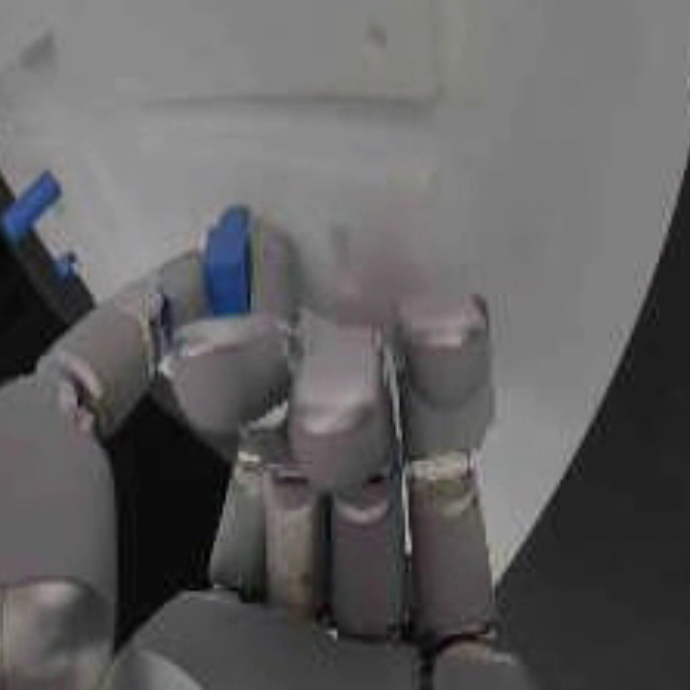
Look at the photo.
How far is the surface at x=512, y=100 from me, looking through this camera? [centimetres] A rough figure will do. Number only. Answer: 8
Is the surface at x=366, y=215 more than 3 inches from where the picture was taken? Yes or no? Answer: yes
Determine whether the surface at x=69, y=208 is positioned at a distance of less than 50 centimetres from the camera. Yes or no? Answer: yes
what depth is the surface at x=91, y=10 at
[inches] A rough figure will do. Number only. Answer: 4
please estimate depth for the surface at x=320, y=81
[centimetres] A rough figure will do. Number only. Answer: 9
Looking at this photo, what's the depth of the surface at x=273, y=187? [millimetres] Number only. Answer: 125
